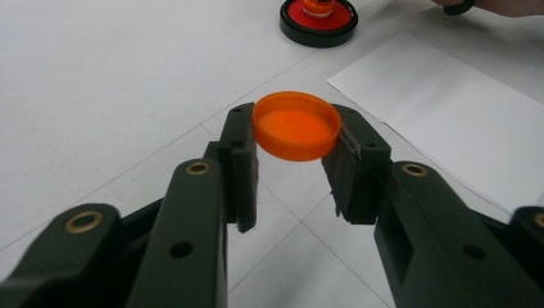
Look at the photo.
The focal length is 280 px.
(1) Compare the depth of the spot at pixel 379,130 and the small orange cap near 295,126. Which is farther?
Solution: The spot at pixel 379,130 is further away.
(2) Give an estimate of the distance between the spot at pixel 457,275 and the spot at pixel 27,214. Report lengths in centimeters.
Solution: Around 19.2 cm, point to point.
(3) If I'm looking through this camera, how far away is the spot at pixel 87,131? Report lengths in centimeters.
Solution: Approximately 18.0 cm.
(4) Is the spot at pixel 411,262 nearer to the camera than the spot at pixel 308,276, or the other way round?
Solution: Looks like the spot at pixel 411,262.
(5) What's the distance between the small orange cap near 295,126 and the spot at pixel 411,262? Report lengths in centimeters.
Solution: Straight line: 5.7 cm.
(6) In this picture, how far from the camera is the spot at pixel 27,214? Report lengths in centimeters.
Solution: I'd say 14.8 cm.
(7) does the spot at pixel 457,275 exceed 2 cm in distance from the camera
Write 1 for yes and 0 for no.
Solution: 1
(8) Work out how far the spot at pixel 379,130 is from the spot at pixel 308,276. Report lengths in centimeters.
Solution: Around 10.8 cm.
